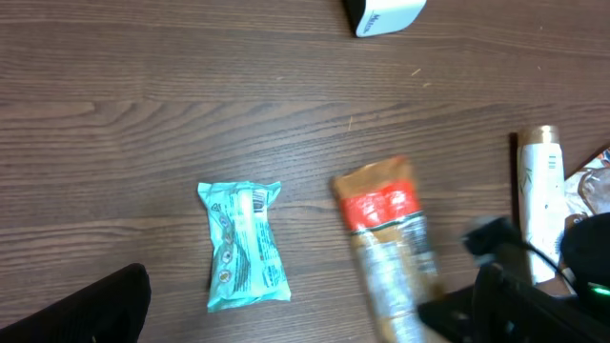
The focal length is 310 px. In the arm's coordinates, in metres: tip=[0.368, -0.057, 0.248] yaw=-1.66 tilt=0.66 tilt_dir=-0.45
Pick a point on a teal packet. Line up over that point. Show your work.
Teal packet: pixel (249, 275)
Where the gripper would land: (245, 239)
Gap right in the image ≈ 0.005 m
Gap up in the image ≈ -0.036 m
Image right, in the arm's axes = (cos(yaw), sin(yaw)) = (cos(-1.66), sin(-1.66)) = (-0.089, -0.996)
Image up, in the arm's axes = (-sin(yaw), cos(yaw)) = (0.996, -0.089)
Move = gap right × image right + gap up × image up = 0.005 × (-0.089, -0.996) + (-0.036) × (0.996, -0.089) = (-0.036, -0.002) m
New position = tip + move = (0.368, -0.057) + (-0.036, -0.002) = (0.332, -0.059) m
Distance to move = √((-0.036)² + (-0.002)²) = 0.036 m
Lined up to begin with (within 0.02 m)? 0.036 ≥ 0.02, so no
